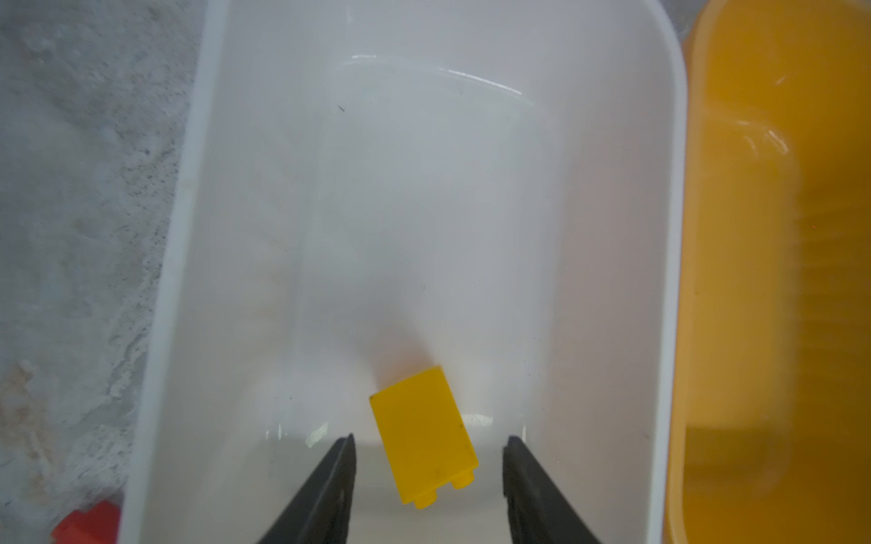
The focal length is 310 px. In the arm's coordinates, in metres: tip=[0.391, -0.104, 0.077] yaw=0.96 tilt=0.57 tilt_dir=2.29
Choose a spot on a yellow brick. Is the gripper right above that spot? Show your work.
Yellow brick: at (424, 435)
Going straight down, the gripper lands at: (414, 420)
Error right in the picture ≈ 0.004 m
Error up in the picture ≈ -0.006 m
Picture right, in the arm's axes = (cos(yaw), sin(yaw)) = (cos(0.96), sin(0.96)) = (0.574, 0.819)
Picture up, in the arm's axes = (-sin(yaw), cos(yaw)) = (-0.819, 0.574)
Move = error right × picture right + error up × picture up = 0.004 × (0.574, 0.819) + (-0.006) × (-0.819, 0.574) = (0.007, 0.000) m
New position = tip + move = (0.391, -0.104) + (0.007, 0.000) = (0.398, -0.104) m
Distance to move = √(0.007² + 0.000²) = 0.007 m
Lined up (within 0.02 m)? 0.007 < 0.02, so yes
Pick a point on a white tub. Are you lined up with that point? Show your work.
White tub: at (159, 330)
Going straight down, the gripper lands at: (414, 420)
Error right in the picture ≈ -0.073 m
Error up in the picture ≈ 0.037 m
Picture right, in the arm's axes = (cos(yaw), sin(yaw)) = (cos(0.96), sin(0.96)) = (0.574, 0.819)
Picture up, in the arm's axes = (-sin(yaw), cos(yaw)) = (-0.819, 0.574)
Move = error right × picture right + error up × picture up = -0.073 × (0.574, 0.819) + 0.037 × (-0.819, 0.574) = (-0.072, -0.039) m
New position = tip + move = (0.391, -0.104) + (-0.072, -0.039) = (0.319, -0.143) m
Distance to move = √((-0.072)² + (-0.039)²) = 0.082 m
Lined up (within 0.02 m)? 0.082 ≥ 0.02, so no
